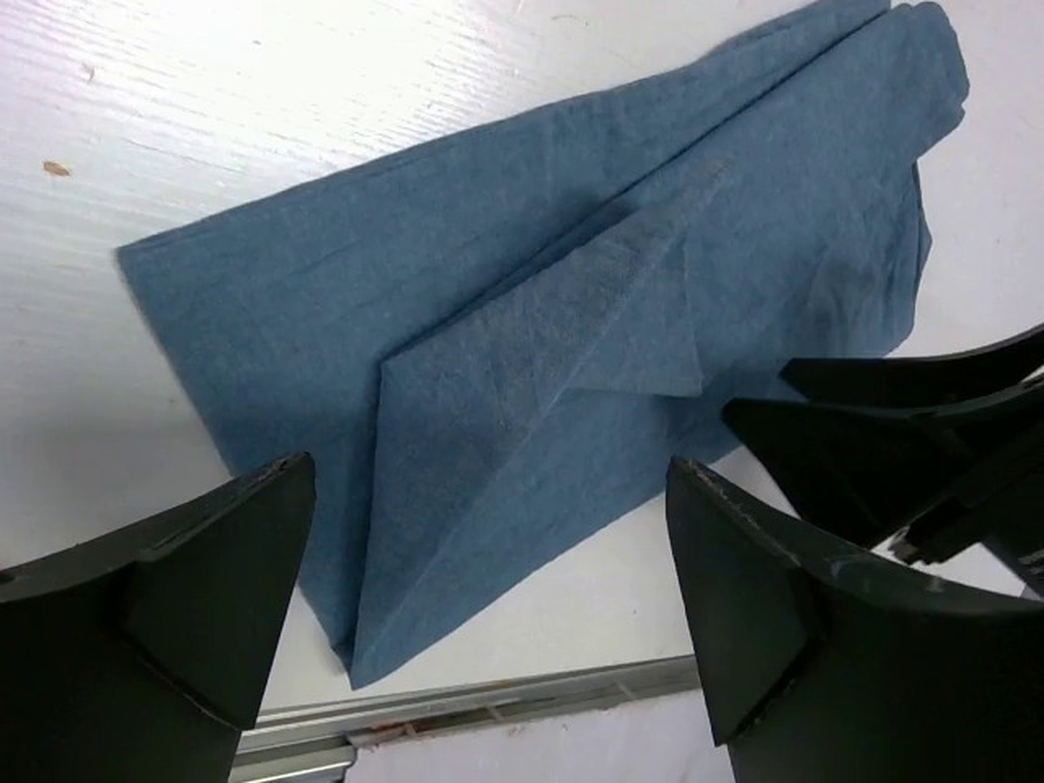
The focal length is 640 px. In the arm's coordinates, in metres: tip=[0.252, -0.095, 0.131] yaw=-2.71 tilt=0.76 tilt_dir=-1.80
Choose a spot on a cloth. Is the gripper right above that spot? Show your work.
Cloth: pixel (498, 317)
Where the gripper would land: (345, 361)
Gap right in the image ≈ 0.052 m
Gap up in the image ≈ 0.017 m
Image right, in the arm's axes = (cos(yaw), sin(yaw)) = (cos(-2.71), sin(-2.71)) = (-0.908, -0.418)
Image up, in the arm's axes = (-sin(yaw), cos(yaw)) = (0.418, -0.908)
Move = gap right · image right + gap up · image up = 0.052 · (-0.908, -0.418) + 0.017 · (0.418, -0.908) = (-0.040, -0.037) m
Goal = tip + move = (0.252, -0.095) + (-0.040, -0.037) = (0.212, -0.132) m
Length of the move = √((-0.040)² + (-0.037)²) = 0.054 m
Lined up (within 0.02 m)? 0.054 ≥ 0.02, so no
